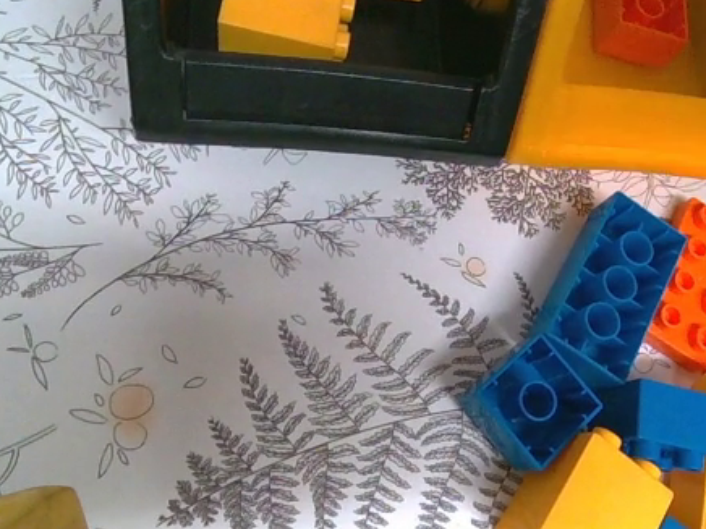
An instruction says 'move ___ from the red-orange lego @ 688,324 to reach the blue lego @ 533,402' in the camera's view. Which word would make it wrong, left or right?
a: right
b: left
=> a
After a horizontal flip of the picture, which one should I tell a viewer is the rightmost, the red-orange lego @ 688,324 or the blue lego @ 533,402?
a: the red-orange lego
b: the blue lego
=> b
